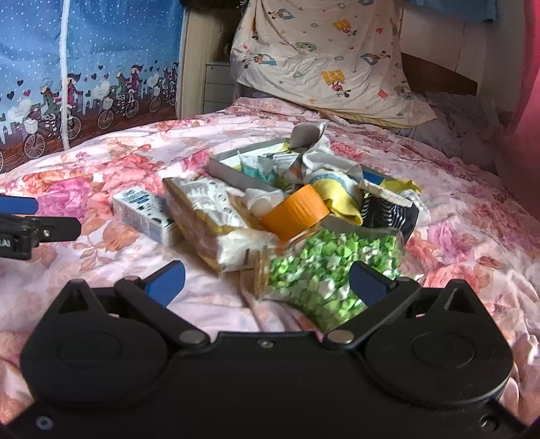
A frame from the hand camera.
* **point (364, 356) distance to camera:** 53 mm
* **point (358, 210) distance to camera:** 375 mm
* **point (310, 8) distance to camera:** 1253 mm
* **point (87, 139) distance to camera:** 924 mm
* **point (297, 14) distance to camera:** 1280 mm
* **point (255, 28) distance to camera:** 1331 mm
